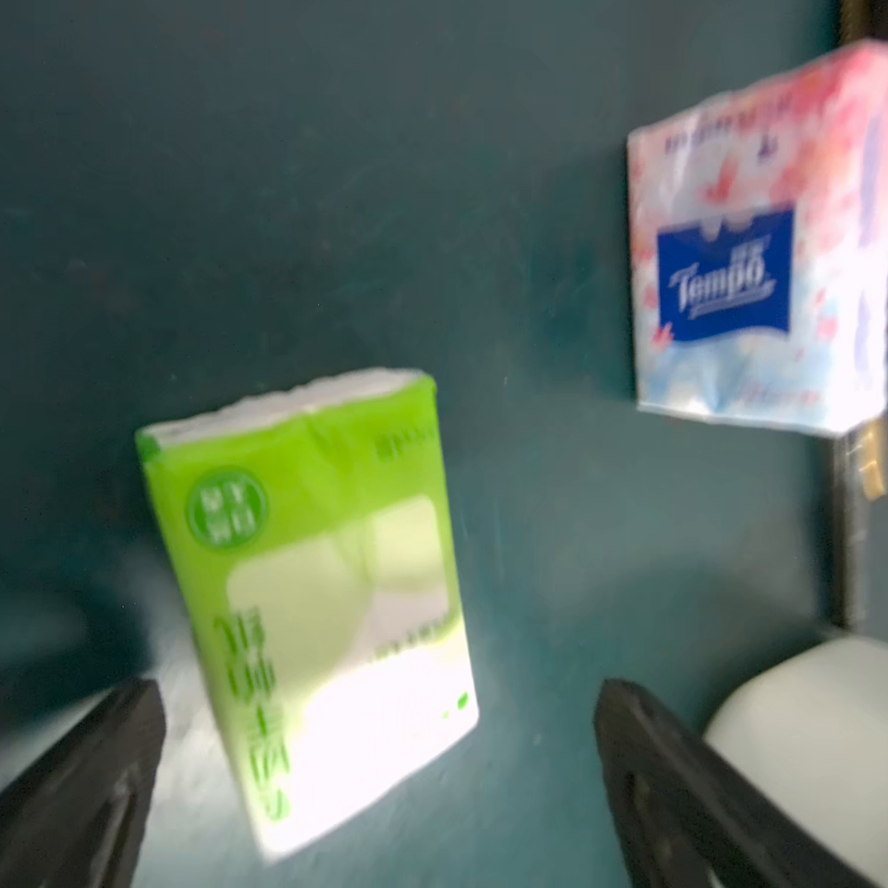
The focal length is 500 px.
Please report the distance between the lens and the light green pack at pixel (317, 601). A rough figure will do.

8 centimetres

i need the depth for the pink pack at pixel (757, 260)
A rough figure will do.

11 centimetres

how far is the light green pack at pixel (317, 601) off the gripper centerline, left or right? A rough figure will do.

1 centimetre left

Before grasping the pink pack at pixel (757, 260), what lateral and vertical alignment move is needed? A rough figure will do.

9 centimetres right, 7 centimetres up

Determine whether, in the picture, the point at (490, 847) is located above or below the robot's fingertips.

below

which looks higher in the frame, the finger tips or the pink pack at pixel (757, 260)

the pink pack at pixel (757, 260)

